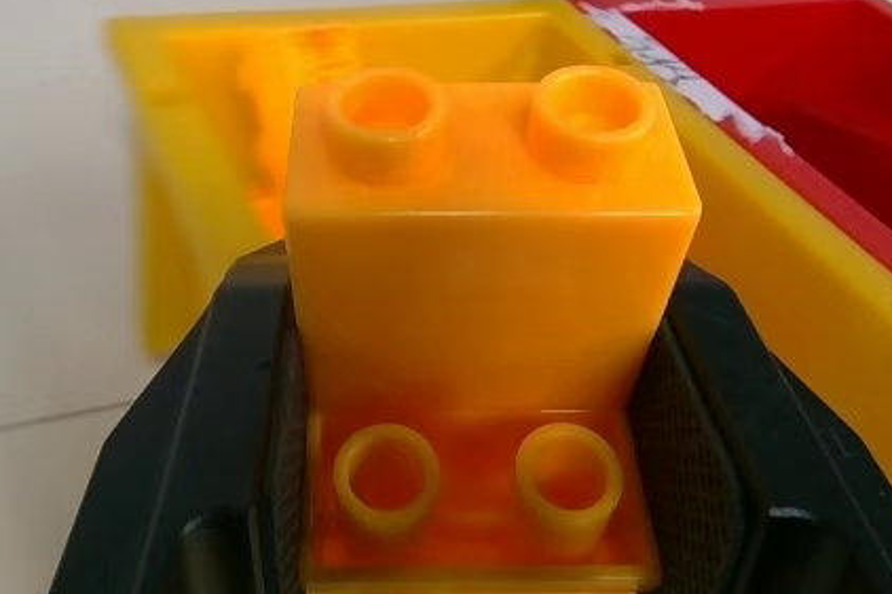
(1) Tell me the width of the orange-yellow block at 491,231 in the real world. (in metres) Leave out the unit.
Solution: 0.034
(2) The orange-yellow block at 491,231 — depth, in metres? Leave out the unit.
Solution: 0.070
